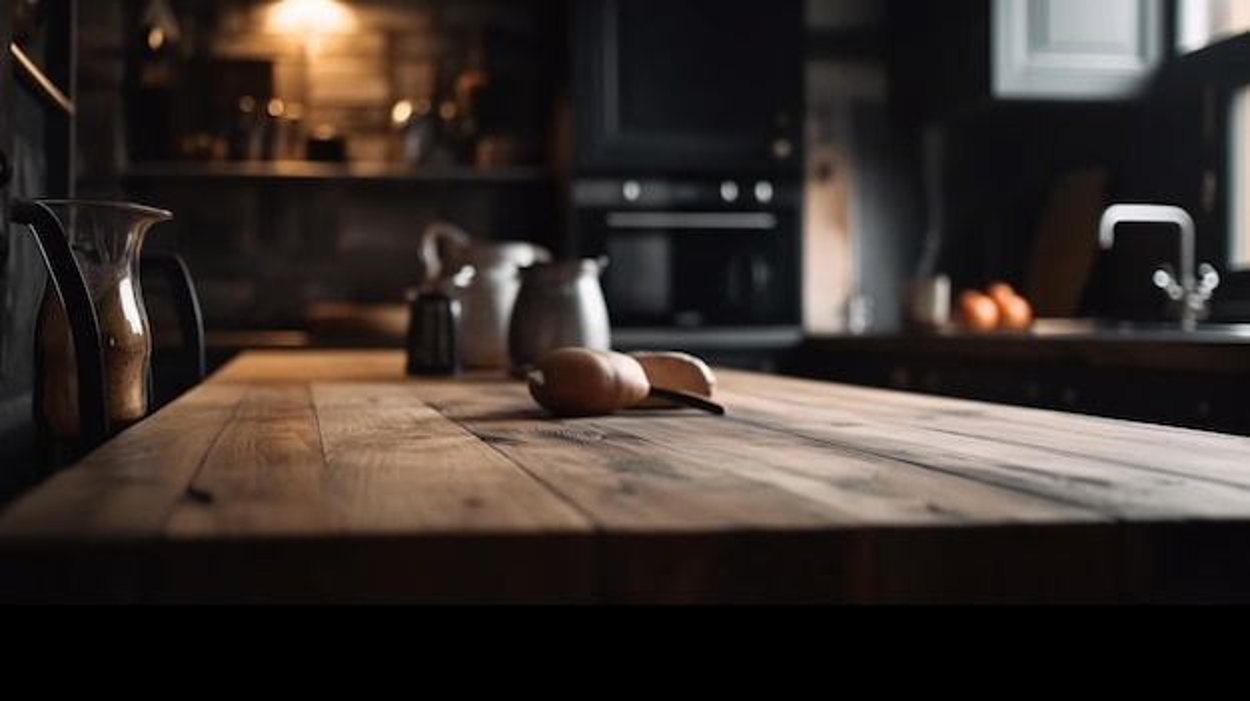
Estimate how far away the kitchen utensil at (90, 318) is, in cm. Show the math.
Opposite edges: (87, 200), (87, 438)
Real size ≈ 24.1 cm
Size in pixels = 438 - 200 = 238 px
Focal length ≈ 1410 px
Depth = focal length * real size / size in pixels = 1410 * 24.1 / 238 = 142.8 cm
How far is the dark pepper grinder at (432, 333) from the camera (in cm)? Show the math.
Opposite edges: (431, 290), (433, 376)
Real size ≈ 13.5 cm
Size in pixels = sqrt((433 - 431)^2 + (376 - 290)^2) = 86 px
Depth = focal length * real size / size in pixels = 1410 * 13.5 / 86 = 221.3 cm
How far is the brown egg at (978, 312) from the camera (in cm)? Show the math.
Opposite edges: (958, 310), (999, 310)
Real size ≈ 10.8 cm
Size in pixels = 999 - 958 = 41 px
Depth = focal length * real size / size in pixels = 1410 * 10.8 / 41 = 371.4 cm
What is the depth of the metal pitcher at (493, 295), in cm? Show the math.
Opposite edges: (461, 228), (462, 367)
Real size ≈ 23.7 cm
Size in pixels = sqrt((462 - 461)^2 + (367 - 228)^2) = 139 px
Depth = focal length * real size / size in pixels = 1410 * 23.7 / 139 = 240.4 cm
